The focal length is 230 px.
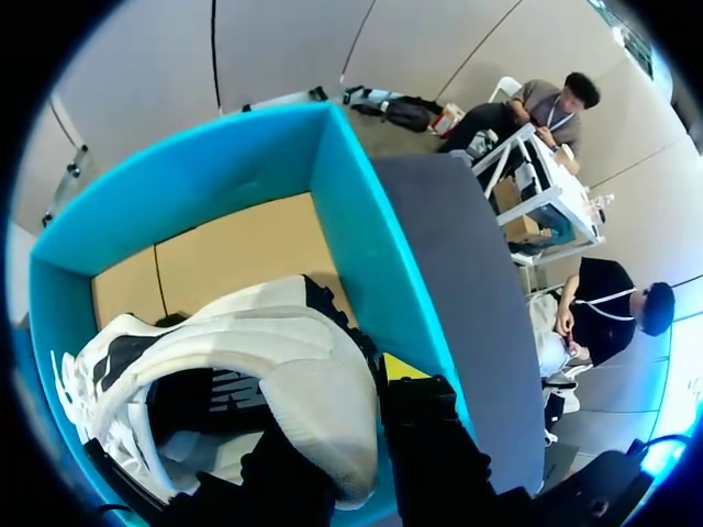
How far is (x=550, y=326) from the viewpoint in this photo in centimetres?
67.4

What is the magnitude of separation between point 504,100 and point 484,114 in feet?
1.118

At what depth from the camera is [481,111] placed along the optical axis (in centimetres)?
104.2

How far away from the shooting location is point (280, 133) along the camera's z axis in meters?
0.151

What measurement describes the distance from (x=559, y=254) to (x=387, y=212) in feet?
5.684

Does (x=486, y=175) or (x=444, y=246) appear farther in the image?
(x=486, y=175)

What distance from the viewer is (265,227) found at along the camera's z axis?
0.790ft

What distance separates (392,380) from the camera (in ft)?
0.292

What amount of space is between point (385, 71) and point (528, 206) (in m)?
1.304

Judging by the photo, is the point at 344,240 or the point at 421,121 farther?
the point at 421,121

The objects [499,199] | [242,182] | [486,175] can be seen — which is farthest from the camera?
[486,175]

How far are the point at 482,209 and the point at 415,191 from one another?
14.6cm

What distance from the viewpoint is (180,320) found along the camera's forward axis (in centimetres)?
18.5

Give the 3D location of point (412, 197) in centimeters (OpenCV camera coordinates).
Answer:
(6.8, -10.9, 32.7)

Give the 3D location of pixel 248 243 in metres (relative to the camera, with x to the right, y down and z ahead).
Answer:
(-0.130, -0.030, 0.231)

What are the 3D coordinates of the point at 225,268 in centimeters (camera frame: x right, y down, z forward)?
(-15.3, -0.2, 21.8)

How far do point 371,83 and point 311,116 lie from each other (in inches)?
65.83

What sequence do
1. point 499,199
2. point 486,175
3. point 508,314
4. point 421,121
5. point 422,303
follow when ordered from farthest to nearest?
point 421,121 > point 486,175 > point 499,199 > point 508,314 > point 422,303

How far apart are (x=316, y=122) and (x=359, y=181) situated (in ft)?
0.227

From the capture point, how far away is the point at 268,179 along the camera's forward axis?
0.207 m

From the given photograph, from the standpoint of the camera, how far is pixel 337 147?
0.157 meters

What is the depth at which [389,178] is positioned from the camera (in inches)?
12.70
